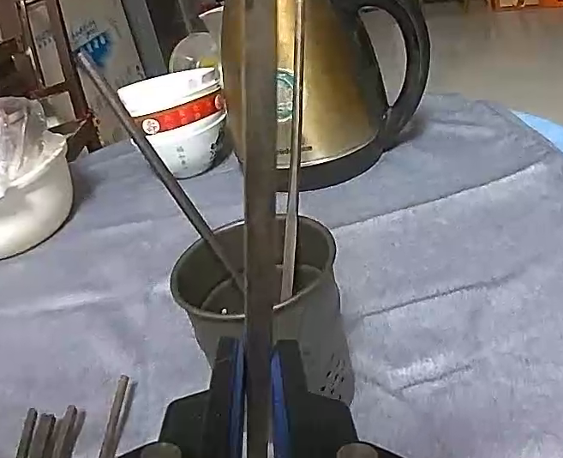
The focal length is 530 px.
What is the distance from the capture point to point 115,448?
0.29 metres

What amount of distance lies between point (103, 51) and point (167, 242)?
1957 mm

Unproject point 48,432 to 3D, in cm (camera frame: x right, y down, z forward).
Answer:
(-15.1, 13.5, 30.3)

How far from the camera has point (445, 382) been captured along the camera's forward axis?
283 millimetres

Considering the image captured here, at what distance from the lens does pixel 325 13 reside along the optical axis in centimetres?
45.0

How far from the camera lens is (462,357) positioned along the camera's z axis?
296mm

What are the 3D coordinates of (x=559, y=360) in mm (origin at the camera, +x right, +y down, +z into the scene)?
(163, 77, 272)

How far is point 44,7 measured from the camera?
143.1 cm

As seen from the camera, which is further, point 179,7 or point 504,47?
point 179,7

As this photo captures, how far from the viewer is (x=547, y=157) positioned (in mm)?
452

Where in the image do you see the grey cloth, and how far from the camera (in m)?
(499, 338), 0.301 m

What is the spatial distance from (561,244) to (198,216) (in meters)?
0.27

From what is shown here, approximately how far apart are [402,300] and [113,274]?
25.7 centimetres

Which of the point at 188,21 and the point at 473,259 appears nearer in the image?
the point at 473,259

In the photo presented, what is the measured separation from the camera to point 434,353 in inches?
11.98

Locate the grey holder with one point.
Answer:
[309, 331]

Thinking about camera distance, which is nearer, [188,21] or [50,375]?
[50,375]

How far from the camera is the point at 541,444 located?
0.23 meters

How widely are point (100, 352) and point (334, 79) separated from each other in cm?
30.9
